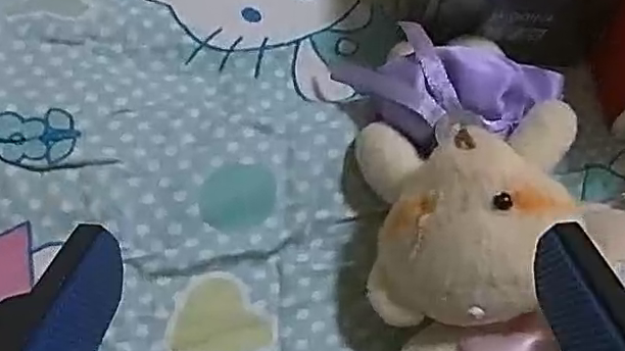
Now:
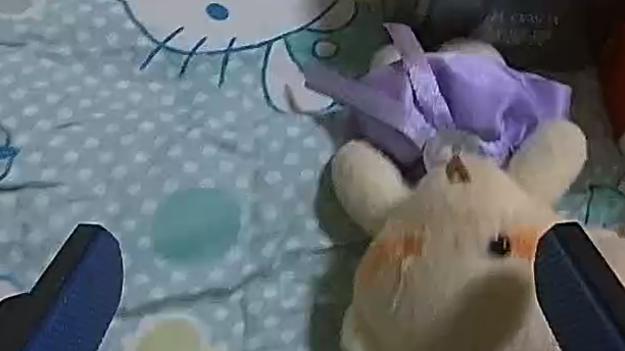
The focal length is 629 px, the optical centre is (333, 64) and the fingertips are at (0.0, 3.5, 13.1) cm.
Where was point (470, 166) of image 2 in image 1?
[475, 136]
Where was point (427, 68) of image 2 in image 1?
[436, 59]
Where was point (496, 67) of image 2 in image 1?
[497, 58]
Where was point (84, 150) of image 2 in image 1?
[138, 133]
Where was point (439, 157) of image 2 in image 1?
[449, 131]
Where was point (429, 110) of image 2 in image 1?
[439, 94]
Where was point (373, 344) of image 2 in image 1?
[395, 295]
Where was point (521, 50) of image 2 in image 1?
[520, 45]
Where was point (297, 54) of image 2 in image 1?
[322, 51]
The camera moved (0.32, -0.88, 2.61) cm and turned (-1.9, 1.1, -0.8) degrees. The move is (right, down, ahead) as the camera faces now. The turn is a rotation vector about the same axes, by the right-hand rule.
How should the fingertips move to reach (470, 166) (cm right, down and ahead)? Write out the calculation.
Same point in image 1: (475, 136)
Lens distortion: small
Corrected for the turn = (475, 136) rotated by (1.9, -1.1, 0.8) degrees = (461, 117)
Parallax in y = 117 - 166 = -49 px
Pixels from centre = 117 - 64 = 53 px
Depth = (focal length × move down - pixels from centre × move ahead) / parallax = (629 × (-0.88) - 53 × 2.61) / (-49) = (-553.52 - 138.33) / (-49) = -691.85 / (-49) = 14.1 cm
Right of the camera ≈ 3.2 cm
Down from the camera ≈ 2.4 cm
From the fingertips = (right, down, depth) - fingertips = (3.2, 2.4, 14.1) - (0.0, 3.5, 13.1) = (3.2, -1.1, 1.0) cm
If I closed now, would that point be between the fingertips? maybe
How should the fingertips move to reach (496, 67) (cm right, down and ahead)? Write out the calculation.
Same point in image 1: (497, 58)
Lens distortion: small
Corrected for the turn = (497, 58) rotated by (1.9, -1.1, 0.8) degrees = (485, 39)
Parallax in y = 39 - 67 = -28 px
Pixels from centre = 39 - 64 = -25 px
Depth = (focal length × move down - pixels from centre × move ahead) / parallax = (629 × (-0.88) - (-25) × 2.61) / (-28) = (-553.52 - (-65.25)) / (-28) = -488.27 / (-28) = 17.4 cm
Right of the camera ≈ 4.7 cm
Down from the camera ≈ 0.1 cm
From the fingertips = (right, down, depth) - fingertips = (4.7, 0.1, 17.4) - (0.0, 3.5, 13.1) = (4.7, -3.4, 4.3) cm
If I closed now, would that point be between the fingertips? no
